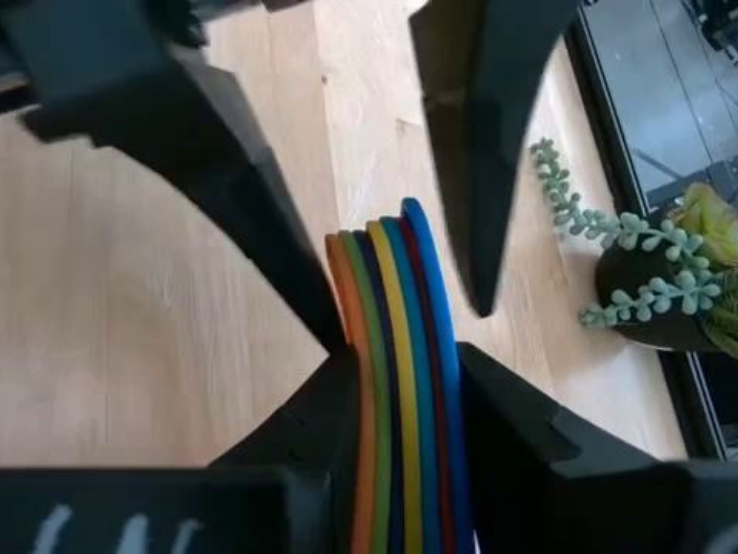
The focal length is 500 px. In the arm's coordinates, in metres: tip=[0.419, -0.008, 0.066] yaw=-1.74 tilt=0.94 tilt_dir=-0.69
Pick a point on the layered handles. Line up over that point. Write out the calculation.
Layered handles: at (368, 370)
Spot straight below the gripper: (395, 363)
Gap right in the picture ≈ -0.014 m
Gap up in the picture ≈ -0.004 m
Picture right, in the arm's axes = (cos(yaw), sin(yaw)) = (cos(-1.74), sin(-1.74)) = (-0.168, -0.986)
Picture up, in the arm's axes = (-sin(yaw), cos(yaw)) = (0.986, -0.168)
Move = gap right × picture right + gap up × picture up = -0.014 × (-0.168, -0.986) + (-0.004) × (0.986, -0.168) = (-0.002, 0.014) m
New position = tip + move = (0.419, -0.008) + (-0.002, 0.014) = (0.417, 0.006) m
Length of the move = √((-0.002)² + 0.014²) = 0.014 m
Lined up already (within 0.02 m)? 0.014 < 0.02, so yes
